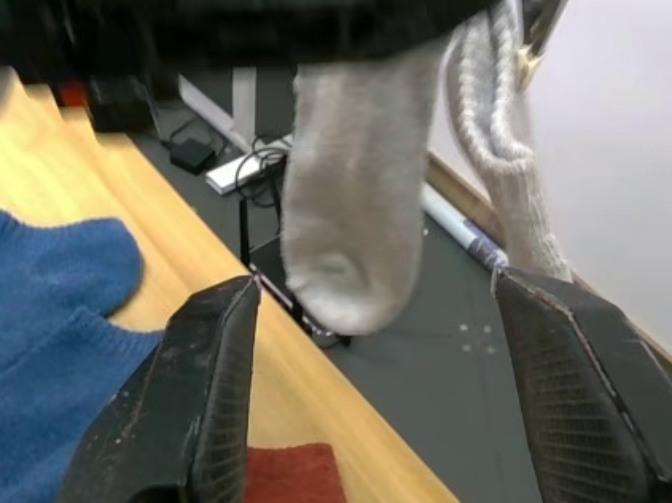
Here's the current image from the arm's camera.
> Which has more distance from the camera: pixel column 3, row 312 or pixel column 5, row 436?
Of pixel column 5, row 436 and pixel column 3, row 312, the one sitting further away is pixel column 3, row 312.
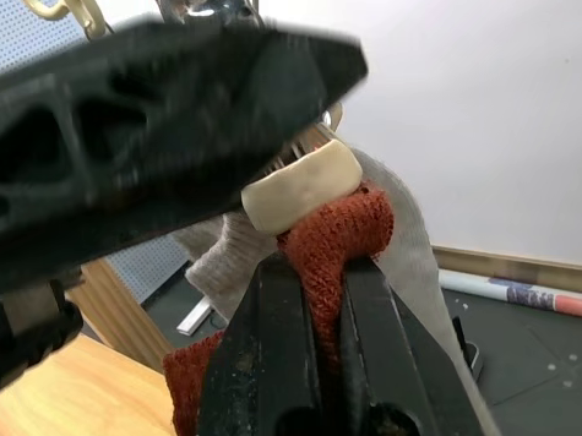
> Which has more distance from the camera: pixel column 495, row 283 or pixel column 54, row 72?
Of pixel column 54, row 72 and pixel column 495, row 283, the one sitting further away is pixel column 495, row 283.
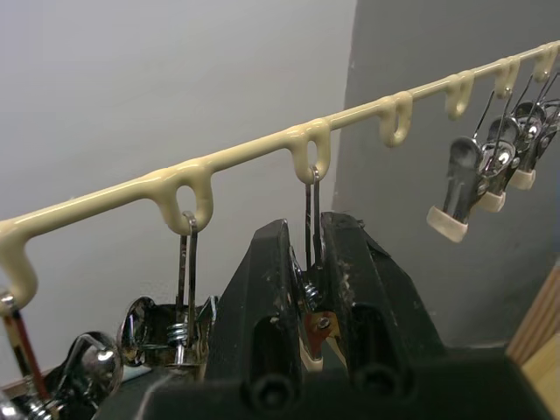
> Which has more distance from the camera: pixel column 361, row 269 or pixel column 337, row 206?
Of pixel column 337, row 206 and pixel column 361, row 269, the one sitting further away is pixel column 337, row 206.
